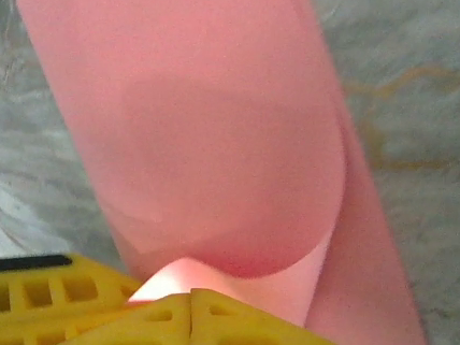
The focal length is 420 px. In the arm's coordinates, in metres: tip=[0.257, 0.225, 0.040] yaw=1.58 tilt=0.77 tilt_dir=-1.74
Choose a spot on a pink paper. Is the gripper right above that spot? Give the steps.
Pink paper: pixel (169, 18)
Going straight down, the gripper lands at: (255, 266)
Offset right in the picture ≈ -0.028 m
Offset up in the picture ≈ 0.062 m
Picture right, in the arm's axes = (cos(yaw), sin(yaw)) = (cos(1.58), sin(1.58)) = (-0.009, 1.000)
Picture up, in the arm's axes = (-sin(yaw), cos(yaw)) = (-1.000, -0.009)
Move = offset right × picture right + offset up × picture up = -0.028 × (-0.009, 1.000) + 0.062 × (-1.000, -0.009) = (-0.062, -0.029) m
Goal = tip + move = (0.257, 0.225) + (-0.062, -0.029) = (0.195, 0.196) m
Length of the move = √((-0.062)² + (-0.029)²) = 0.068 m
Lined up (within 0.02 m)? 0.068 ≥ 0.02, so no
